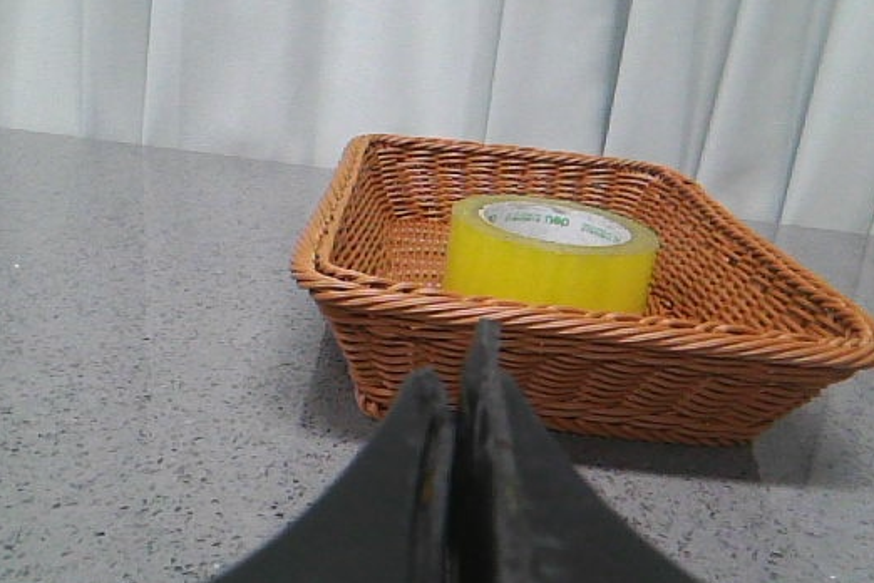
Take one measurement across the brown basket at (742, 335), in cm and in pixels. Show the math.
True span ≈ 24.0 cm
Opposite edges: (291, 267), (872, 318)
Span in pixels = √((872 - 291)² + (318 - 267)²) = 583 px
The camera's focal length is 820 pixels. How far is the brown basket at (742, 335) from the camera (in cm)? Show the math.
Distance = focal length · true span / span in pixels = 820 · 24.0 / 583 = 33.8 cm
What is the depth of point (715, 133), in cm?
79.3
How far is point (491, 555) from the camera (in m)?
0.074
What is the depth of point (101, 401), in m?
0.331
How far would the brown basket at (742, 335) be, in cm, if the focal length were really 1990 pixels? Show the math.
Distance = focal length · true span / span in pixels = 1990 · 24.0 / 583 = 81.9 cm
